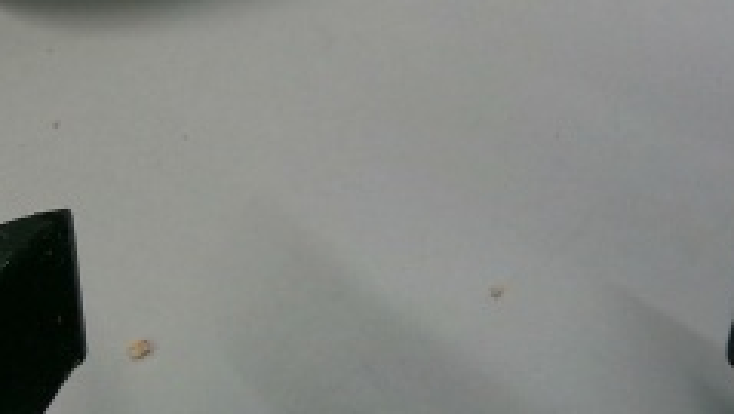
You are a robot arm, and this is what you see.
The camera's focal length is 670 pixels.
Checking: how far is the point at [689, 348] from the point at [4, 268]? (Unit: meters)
0.102 m.
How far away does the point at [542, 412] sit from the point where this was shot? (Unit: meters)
0.111 m.
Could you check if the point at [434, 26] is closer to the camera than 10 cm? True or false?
False.
